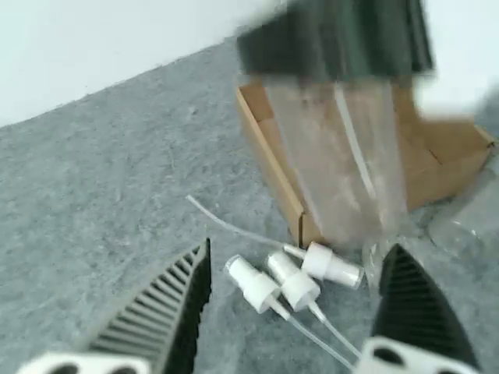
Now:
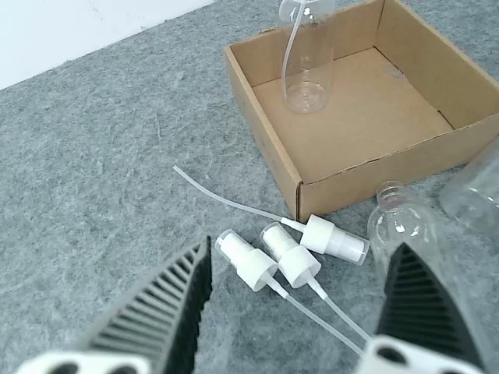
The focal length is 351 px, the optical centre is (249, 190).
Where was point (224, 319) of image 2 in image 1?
[231, 338]
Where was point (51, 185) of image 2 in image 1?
[72, 210]
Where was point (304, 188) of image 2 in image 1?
[306, 218]
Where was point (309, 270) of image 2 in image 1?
[310, 294]
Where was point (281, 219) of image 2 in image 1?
[284, 245]
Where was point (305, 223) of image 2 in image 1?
[306, 249]
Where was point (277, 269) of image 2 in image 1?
[281, 293]
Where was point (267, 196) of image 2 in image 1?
[272, 224]
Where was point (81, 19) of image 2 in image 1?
[101, 56]
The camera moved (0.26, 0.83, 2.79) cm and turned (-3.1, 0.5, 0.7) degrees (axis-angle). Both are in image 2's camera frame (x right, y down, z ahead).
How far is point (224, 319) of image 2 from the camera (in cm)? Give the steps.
Same point in image 1: (231, 338)
Lens distortion: small
Without the rotation = (231, 338) rotated by (3.1, -0.5, -0.7) degrees = (230, 316)
Shift in x = 230 − 224 = 6 px, too small to triangulate
Estimated depth ≈ 24.1 cm
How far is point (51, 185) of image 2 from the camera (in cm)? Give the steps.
Same point in image 1: (72, 210)
Lens distortion: small
Without the rotation = (72, 210) rotated by (3.1, -0.5, -0.7) degrees = (69, 193)
Shift in x = 69 − 51 = 18 px
Pixels from centre = 69 − 249 = -180 px
Depth = (focal length × move right − pixels from centre × move ahead) ÷ shift = (351 × 0.26 − (-180) × 2.79) ÷ 18 = (91.26 − (-502.2)) ÷ 18 = 593.46 ÷ 18 = 33.0 cm
